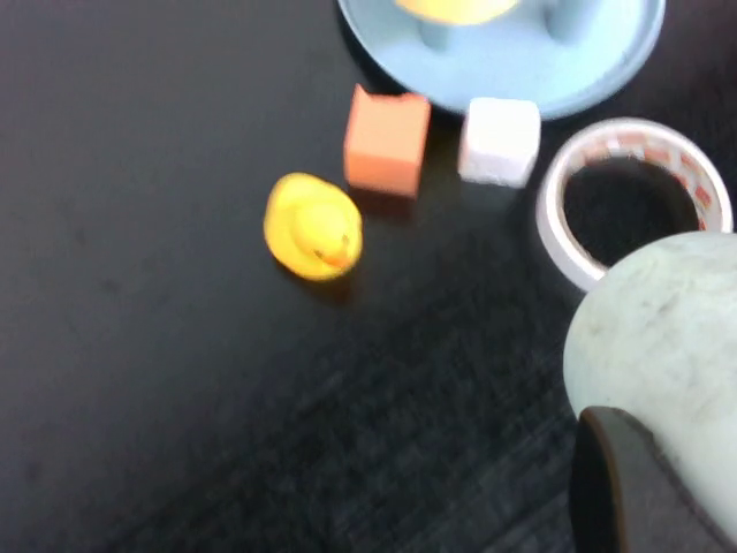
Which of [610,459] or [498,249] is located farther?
[498,249]

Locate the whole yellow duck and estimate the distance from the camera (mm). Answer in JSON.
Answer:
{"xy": [312, 226], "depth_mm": 321}

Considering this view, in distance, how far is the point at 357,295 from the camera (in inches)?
13.67

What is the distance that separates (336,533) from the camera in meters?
0.30

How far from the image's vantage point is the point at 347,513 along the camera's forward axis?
30.8 centimetres

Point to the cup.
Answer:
(656, 346)

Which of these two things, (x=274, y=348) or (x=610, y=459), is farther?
(x=274, y=348)

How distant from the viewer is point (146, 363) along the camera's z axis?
32.9 cm

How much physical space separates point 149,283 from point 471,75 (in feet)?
0.68

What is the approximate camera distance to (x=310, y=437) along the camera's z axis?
32.0 centimetres

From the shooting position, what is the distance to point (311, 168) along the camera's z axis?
37.2 centimetres

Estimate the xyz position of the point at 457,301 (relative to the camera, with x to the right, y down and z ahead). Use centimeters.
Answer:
(4.3, 0.9, 34.8)

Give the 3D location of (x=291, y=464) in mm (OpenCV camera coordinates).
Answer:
(-36, 82, 315)

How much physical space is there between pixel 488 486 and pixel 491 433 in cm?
2.4

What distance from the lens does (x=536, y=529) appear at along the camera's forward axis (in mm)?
309

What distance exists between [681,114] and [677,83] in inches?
0.84

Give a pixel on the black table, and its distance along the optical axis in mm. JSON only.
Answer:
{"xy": [150, 346], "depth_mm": 332}

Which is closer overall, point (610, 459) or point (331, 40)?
point (610, 459)

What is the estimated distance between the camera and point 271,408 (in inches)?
12.77

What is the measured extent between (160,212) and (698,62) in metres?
0.32
